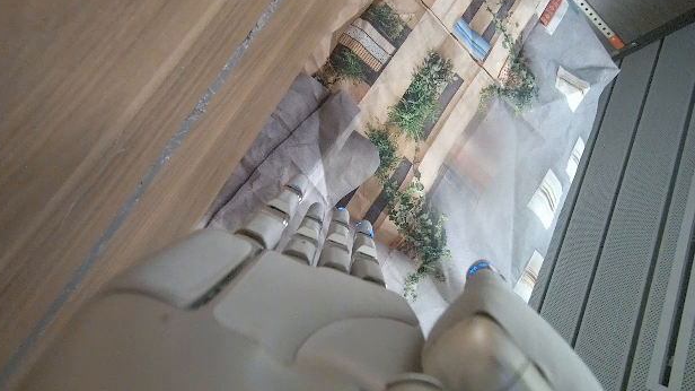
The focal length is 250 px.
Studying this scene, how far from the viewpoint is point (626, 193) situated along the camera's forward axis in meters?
1.252

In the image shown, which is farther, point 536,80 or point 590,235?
point 590,235

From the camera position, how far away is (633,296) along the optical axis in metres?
1.026

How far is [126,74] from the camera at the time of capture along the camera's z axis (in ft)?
0.620

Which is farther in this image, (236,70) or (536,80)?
(536,80)

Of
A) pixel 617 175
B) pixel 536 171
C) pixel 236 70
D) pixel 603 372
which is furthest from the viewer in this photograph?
pixel 617 175

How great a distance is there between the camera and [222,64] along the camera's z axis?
0.295m

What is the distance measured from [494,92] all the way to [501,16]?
241 millimetres

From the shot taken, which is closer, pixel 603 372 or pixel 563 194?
pixel 563 194

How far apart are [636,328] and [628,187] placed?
2.230 feet

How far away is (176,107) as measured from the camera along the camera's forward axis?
260 millimetres

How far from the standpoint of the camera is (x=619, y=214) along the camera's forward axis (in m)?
1.231

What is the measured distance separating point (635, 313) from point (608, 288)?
13.2 cm

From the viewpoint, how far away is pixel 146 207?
305 millimetres

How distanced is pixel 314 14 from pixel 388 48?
9.54 inches

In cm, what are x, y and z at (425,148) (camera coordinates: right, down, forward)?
(20.5, -11.1, 64.9)

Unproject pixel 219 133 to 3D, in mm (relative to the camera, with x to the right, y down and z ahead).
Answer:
(-190, -83, 384)

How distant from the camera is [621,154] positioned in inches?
54.41

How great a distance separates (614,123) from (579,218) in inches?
25.10

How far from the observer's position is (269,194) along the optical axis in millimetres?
558

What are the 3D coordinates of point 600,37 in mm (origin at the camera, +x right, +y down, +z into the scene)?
(1763, -1008, 1720)

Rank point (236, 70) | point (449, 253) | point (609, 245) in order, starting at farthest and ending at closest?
point (609, 245)
point (449, 253)
point (236, 70)

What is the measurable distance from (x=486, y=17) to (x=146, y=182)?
36.07 inches
